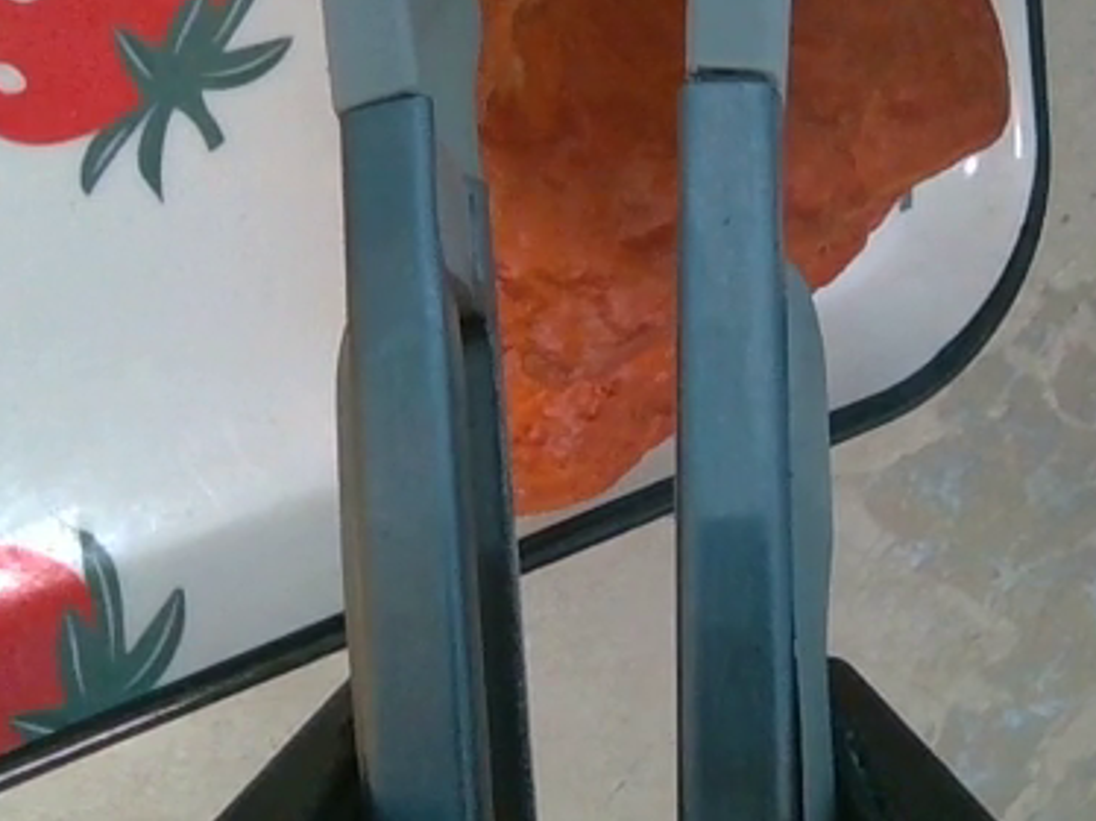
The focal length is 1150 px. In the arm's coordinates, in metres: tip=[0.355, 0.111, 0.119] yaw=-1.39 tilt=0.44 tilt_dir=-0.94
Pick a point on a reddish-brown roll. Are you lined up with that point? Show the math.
Reddish-brown roll: at (848, 13)
Where the gripper would land: (601, 718)
Offset right in the picture ≈ 0.055 m
Offset up in the picture ≈ 0.054 m
Picture right, in the arm's axes = (cos(yaw), sin(yaw)) = (cos(-1.39), sin(-1.39)) = (0.180, -0.984)
Picture up, in the arm's axes = (-sin(yaw), cos(yaw)) = (0.984, 0.180)
Move = offset right × picture right + offset up × picture up = 0.055 × (0.180, -0.984) + 0.054 × (0.984, 0.180) = (0.063, -0.044) m
Target = tip + move = (0.355, 0.111) + (0.063, -0.044) = (0.418, 0.067) m
Distance to move = √(0.063² + (-0.044)²) = 0.077 m
Lined up (within 0.02 m)? 0.077 ≥ 0.02, so no
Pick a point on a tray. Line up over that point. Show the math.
Tray: at (27, 365)
Where the gripper would land: (601, 718)
Offset right in the picture ≈ -0.049 m
Offset up in the picture ≈ 0.004 m
Picture right, in the arm's axes = (cos(yaw), sin(yaw)) = (cos(-1.39), sin(-1.39)) = (0.180, -0.984)
Picture up, in the arm's axes = (-sin(yaw), cos(yaw)) = (0.984, 0.180)
Move = offset right × picture right + offset up × picture up = -0.049 × (0.180, -0.984) + 0.004 × (0.984, 0.180) = (-0.005, 0.049) m
Target = tip + move = (0.355, 0.111) + (-0.005, 0.049) = (0.350, 0.160) m
Distance to move = √((-0.005)² + 0.049²) = 0.049 m
Lined up before the move (within 0.02 m)? 0.049 ≥ 0.02, so no
